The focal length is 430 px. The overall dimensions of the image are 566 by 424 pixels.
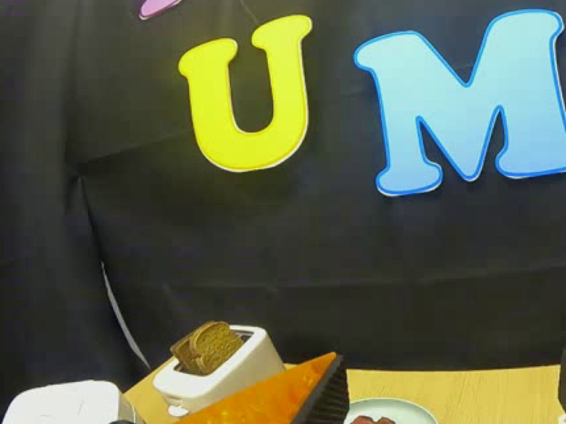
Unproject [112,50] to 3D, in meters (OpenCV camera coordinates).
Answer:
(-0.492, -0.442, 0.983)

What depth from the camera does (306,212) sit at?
30.84 inches

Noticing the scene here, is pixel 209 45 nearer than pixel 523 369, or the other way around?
pixel 523 369

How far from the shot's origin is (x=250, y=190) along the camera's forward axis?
84.1cm

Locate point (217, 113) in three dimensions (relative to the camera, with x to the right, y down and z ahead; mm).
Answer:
(-145, -220, 850)

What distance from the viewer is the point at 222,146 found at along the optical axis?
85.7 cm

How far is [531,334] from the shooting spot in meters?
0.60

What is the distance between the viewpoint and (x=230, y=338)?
0.64 meters

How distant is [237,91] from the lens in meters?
0.82

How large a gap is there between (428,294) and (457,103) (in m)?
0.37

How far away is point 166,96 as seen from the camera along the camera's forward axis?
0.91 meters

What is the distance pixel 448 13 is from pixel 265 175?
46.8 cm

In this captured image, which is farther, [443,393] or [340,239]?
[340,239]

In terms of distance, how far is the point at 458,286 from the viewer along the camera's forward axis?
2.148ft

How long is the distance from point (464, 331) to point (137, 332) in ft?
2.78

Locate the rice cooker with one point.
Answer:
(65,412)

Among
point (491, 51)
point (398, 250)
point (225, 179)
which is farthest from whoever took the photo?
point (225, 179)

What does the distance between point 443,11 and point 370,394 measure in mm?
745
